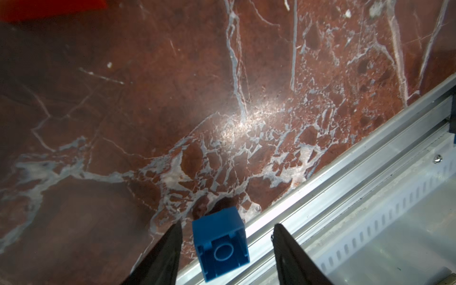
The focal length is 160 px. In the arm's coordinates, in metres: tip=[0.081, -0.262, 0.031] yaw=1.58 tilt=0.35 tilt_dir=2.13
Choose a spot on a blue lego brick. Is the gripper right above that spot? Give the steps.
Blue lego brick: at (220, 243)
Spot straight below the gripper: (222, 226)
Offset right in the picture: about -0.002 m
Offset up in the picture: about -0.011 m
Picture right, in the arm's axes = (cos(yaw), sin(yaw)) = (cos(1.58), sin(1.58)) = (-0.009, 1.000)
Picture up, in the arm's axes = (-sin(yaw), cos(yaw)) = (-1.000, -0.009)
Move = offset right * picture right + offset up * picture up = -0.002 * (-0.009, 1.000) + (-0.011) * (-1.000, -0.009) = (0.011, -0.002) m
Goal = tip + move = (0.081, -0.262) + (0.011, -0.002) = (0.092, -0.264) m
Distance to move = sqrt(0.011^2 + (-0.002)^2) = 0.011 m
Lined up (within 0.02 m)? 0.011 < 0.02, so yes
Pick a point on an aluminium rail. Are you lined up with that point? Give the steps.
Aluminium rail: at (345, 192)
Spot straight below the gripper: (222, 226)
Offset right in the picture: about 0.129 m
Offset up in the picture: about -0.012 m, ignoring height (the point only appears above the landing spot because of the viewpoint)
Picture right, in the arm's axes = (cos(yaw), sin(yaw)) = (cos(1.58), sin(1.58)) = (-0.009, 1.000)
Picture up, in the arm's axes = (-sin(yaw), cos(yaw)) = (-1.000, -0.009)
Move = offset right * picture right + offset up * picture up = 0.129 * (-0.009, 1.000) + (-0.012) * (-1.000, -0.009) = (0.011, 0.129) m
Goal = tip + move = (0.081, -0.262) + (0.011, 0.129) = (0.092, -0.133) m
Distance to move = sqrt(0.011^2 + 0.129^2) = 0.129 m
Lined up (within 0.02 m)? 0.129 >= 0.02, so no
